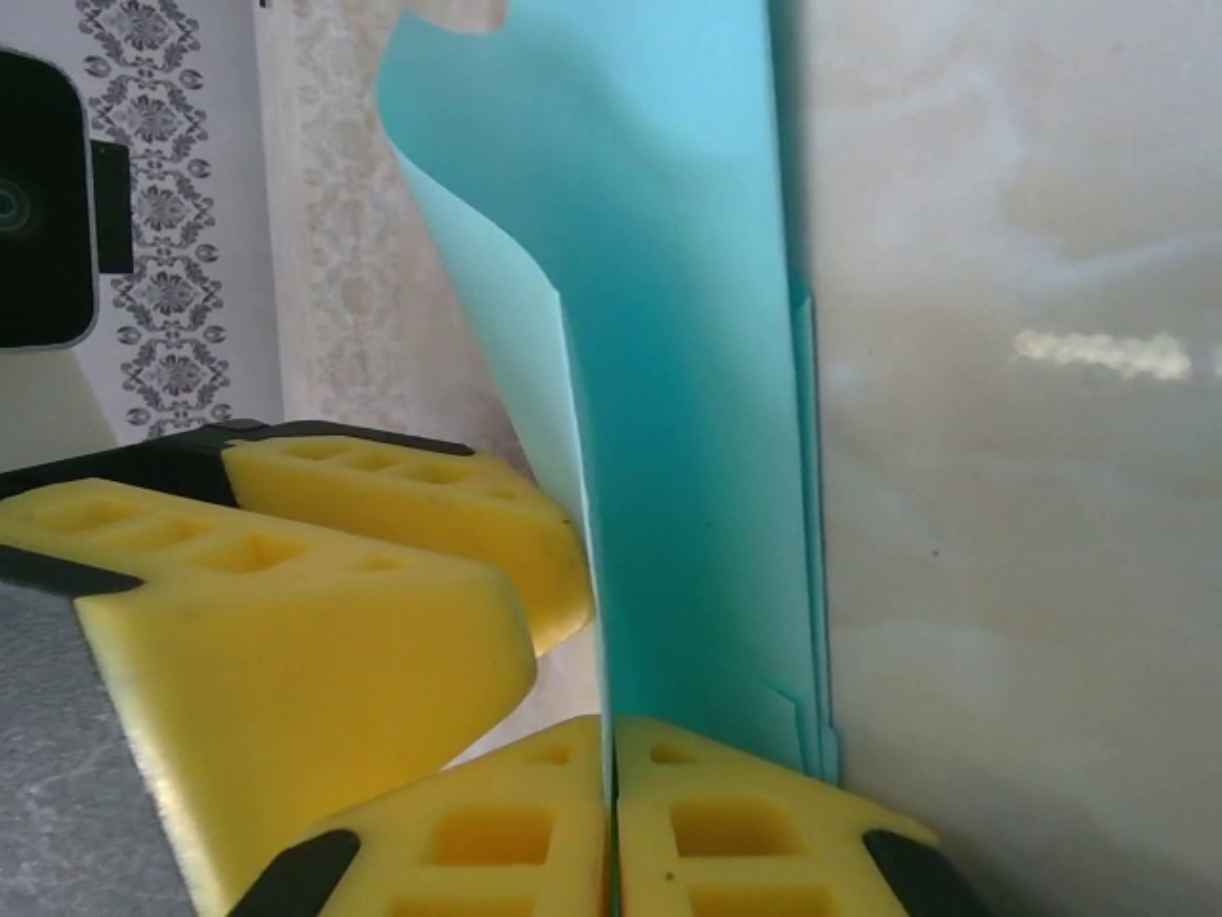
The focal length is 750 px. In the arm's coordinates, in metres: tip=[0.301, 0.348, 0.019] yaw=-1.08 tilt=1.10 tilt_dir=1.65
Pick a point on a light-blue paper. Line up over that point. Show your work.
Light-blue paper: at (587, 148)
Spot straight below the gripper: (616, 750)
Gap right in the image ≈ -0.011 m
Gap up in the image ≈ 0.076 m
Image right, in the arm's axes = (cos(yaw), sin(yaw)) = (cos(-1.08), sin(-1.08)) = (0.471, -0.882)
Image up, in the arm's axes = (-sin(yaw), cos(yaw)) = (0.882, 0.471)
Move = gap right × image right + gap up × image up = -0.011 × (0.471, -0.882) + 0.076 × (0.882, 0.471) = (0.062, 0.045) m
Target = tip + move = (0.301, 0.348) + (0.062, 0.045) = (0.363, 0.393) m
Distance to move = √(0.062² + 0.045²) = 0.077 m
Lined up before the move (within 0.02 m)? 0.077 ≥ 0.02, so no
